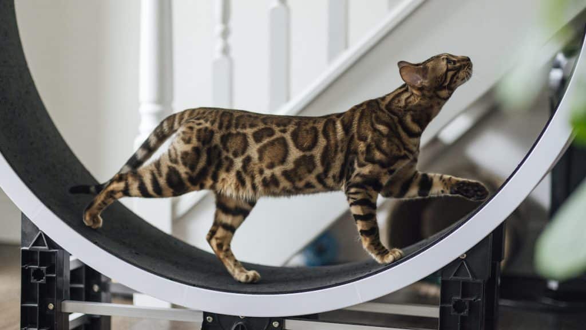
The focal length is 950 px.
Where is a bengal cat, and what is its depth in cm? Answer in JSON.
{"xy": [297, 160], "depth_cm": 191.5}
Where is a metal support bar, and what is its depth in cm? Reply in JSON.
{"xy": [131, 310], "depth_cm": 193.1}
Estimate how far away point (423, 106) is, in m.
1.86
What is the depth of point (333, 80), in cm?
253.9
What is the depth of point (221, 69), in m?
2.66
